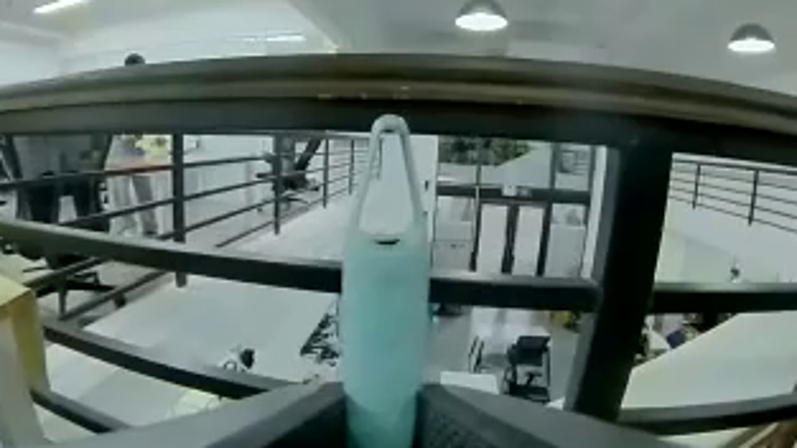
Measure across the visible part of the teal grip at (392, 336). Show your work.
True span ≈ 2.2 cm
Edge pixels: (342, 336), (426, 336)
Apparent span = 426 - 342 = 84 px
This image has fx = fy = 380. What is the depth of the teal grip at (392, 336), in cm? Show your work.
Depth = focal length * true span / apparent span = 380 * 2.2 / 84 = 10.0 cm
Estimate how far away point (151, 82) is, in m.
0.401
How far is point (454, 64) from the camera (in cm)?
34.9
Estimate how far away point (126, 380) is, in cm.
122.2
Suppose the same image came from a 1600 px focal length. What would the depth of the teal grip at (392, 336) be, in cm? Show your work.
Depth = focal length * true span / apparent span = 1600 * 2.2 / 84 = 41.9 cm
